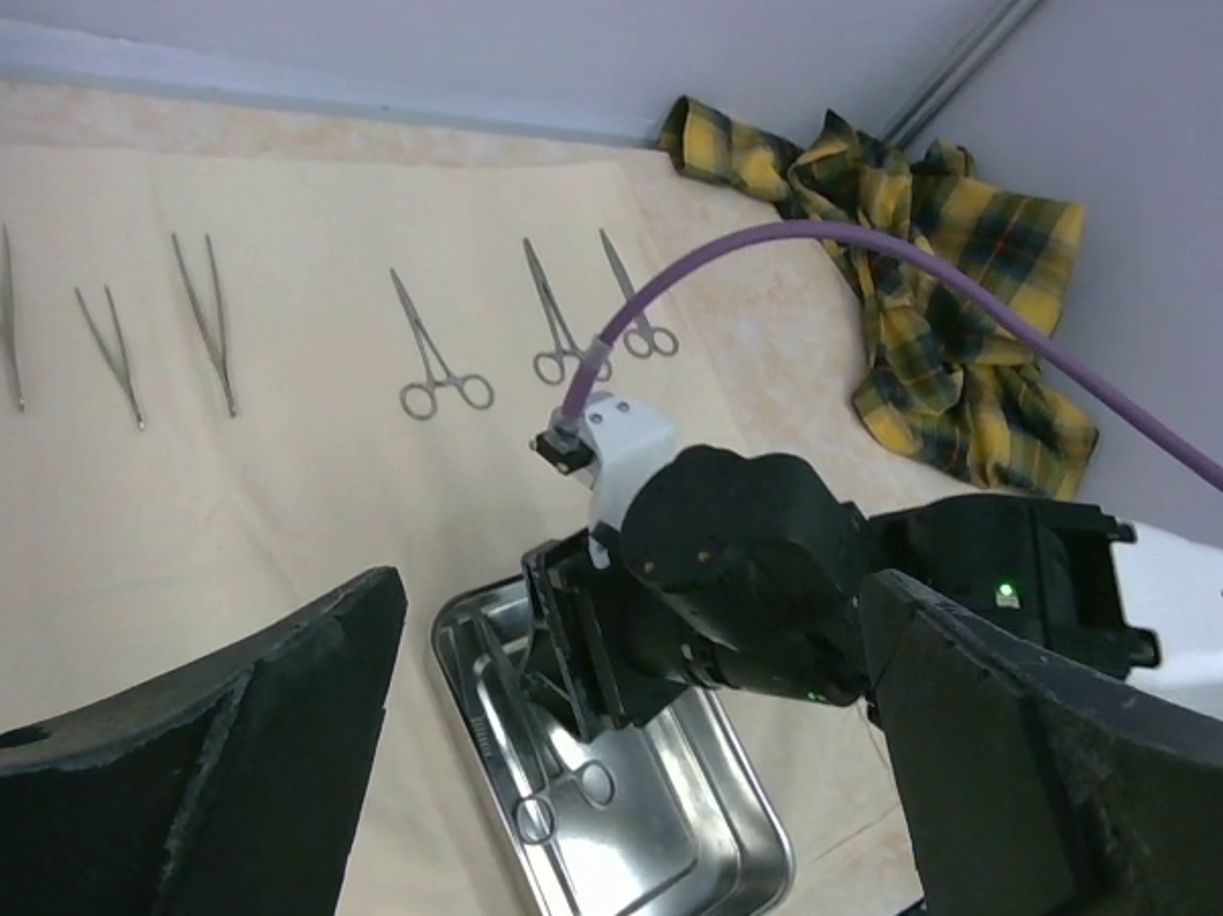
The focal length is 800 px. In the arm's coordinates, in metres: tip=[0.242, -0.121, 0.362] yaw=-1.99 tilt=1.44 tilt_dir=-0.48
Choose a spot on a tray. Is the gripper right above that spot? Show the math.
Tray: pixel (647, 841)
Where the gripper would land: (363, 835)
Gap right in the picture ≈ 0.170 m
Gap up in the picture ≈ 0.008 m
Picture right, in the arm's axes = (cos(yaw), sin(yaw)) = (cos(-1.99), sin(-1.99)) = (-0.407, -0.913)
Picture up, in the arm's axes = (-sin(yaw), cos(yaw)) = (0.913, -0.407)
Move = gap right × picture right + gap up × picture up = 0.170 × (-0.407, -0.913) + 0.008 × (0.913, -0.407) = (-0.062, -0.158) m
Goal = tip + move = (0.242, -0.121) + (-0.062, -0.158) = (0.180, -0.279) m
Length of the move = √((-0.062)² + (-0.158)²) = 0.170 m
Lined up (within 0.02 m)? 0.170 ≥ 0.02, so no
